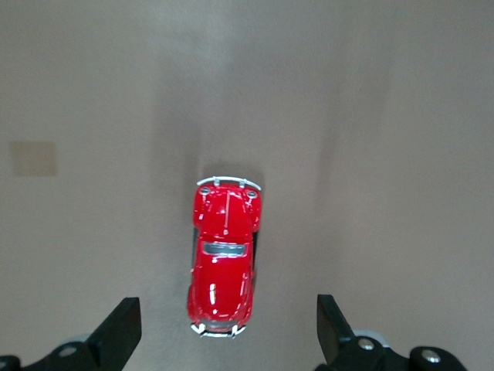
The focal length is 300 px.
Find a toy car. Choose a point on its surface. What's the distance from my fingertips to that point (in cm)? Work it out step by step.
Where the fingertips would meet: at (230, 302), depth ≈ 16.4 cm
Toy car: at (224, 259), depth ≈ 18.4 cm
Forward = object depth - fingertip depth = 18.4 - 16.4 = 2.0 cm
Right of the fingertips ≈ -0.5 cm
Down from the fingertips ≈ -1.9 cm
Straight-line distance = √(forward² + right² + down²) = √(2.0² + (-0.5)² + (-1.9)²) = 2.8 cm
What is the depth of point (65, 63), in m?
0.188
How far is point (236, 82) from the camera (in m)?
0.198
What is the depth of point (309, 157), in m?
0.209
